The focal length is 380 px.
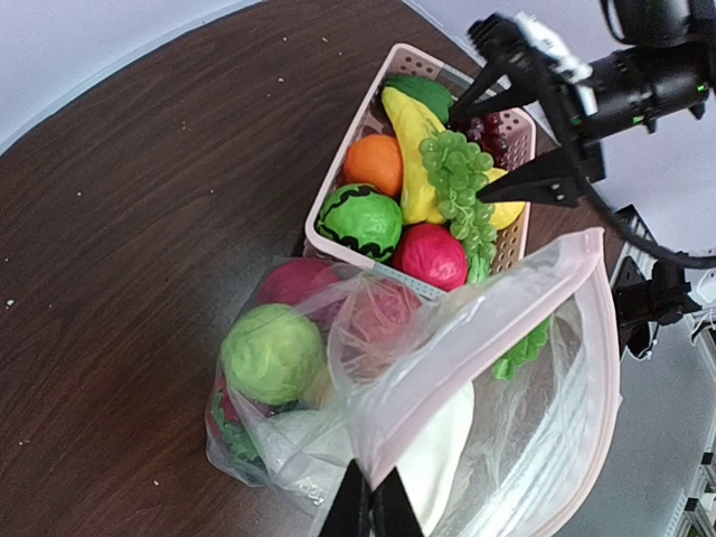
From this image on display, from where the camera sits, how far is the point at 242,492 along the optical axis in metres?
0.30

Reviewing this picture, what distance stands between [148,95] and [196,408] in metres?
0.36

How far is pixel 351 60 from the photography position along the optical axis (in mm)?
470

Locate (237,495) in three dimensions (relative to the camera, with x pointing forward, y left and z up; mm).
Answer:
(298, 121, -200)

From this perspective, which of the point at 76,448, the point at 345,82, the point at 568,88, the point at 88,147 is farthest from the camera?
the point at 345,82

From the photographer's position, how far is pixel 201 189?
0.36 m

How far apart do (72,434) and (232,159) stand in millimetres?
330

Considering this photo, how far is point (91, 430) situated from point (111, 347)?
8.4 cm

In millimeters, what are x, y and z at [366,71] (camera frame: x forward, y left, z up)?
(473, 2, 293)

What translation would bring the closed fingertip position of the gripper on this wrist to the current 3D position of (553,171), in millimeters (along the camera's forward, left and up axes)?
(124, -119, 123)

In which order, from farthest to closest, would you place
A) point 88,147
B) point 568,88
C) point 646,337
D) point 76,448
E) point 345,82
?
point 646,337, point 345,82, point 88,147, point 76,448, point 568,88

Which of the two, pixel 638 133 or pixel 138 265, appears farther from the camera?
pixel 638 133

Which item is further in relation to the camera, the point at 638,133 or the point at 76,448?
the point at 638,133

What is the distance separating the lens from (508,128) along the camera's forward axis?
1.480 ft

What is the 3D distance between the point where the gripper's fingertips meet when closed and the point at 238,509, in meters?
0.28

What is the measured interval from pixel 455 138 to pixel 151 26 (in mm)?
439

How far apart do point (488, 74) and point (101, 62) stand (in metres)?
0.48

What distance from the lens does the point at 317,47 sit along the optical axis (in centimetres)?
45.9

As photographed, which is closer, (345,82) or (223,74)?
(223,74)

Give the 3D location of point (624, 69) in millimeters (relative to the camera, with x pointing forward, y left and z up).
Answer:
(187, -175, 143)

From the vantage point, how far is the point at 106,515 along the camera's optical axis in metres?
0.25

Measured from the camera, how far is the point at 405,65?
416 millimetres

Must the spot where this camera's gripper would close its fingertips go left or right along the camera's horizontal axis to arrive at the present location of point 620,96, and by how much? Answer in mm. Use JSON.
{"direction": "right", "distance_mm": 169}

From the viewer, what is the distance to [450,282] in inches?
13.54

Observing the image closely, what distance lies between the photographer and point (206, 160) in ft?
1.22

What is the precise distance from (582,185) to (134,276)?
15.15 inches

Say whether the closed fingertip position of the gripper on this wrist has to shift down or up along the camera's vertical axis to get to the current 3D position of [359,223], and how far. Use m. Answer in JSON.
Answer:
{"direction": "up", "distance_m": 0.101}
